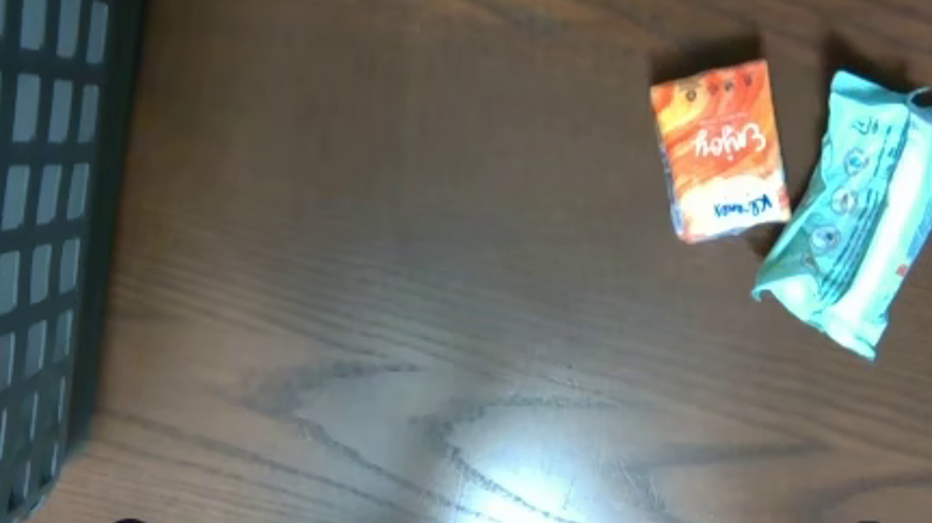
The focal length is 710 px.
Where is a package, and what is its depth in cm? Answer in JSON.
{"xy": [900, 145], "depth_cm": 32.0}
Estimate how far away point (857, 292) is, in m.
0.336
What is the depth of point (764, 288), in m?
0.344
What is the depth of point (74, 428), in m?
0.400
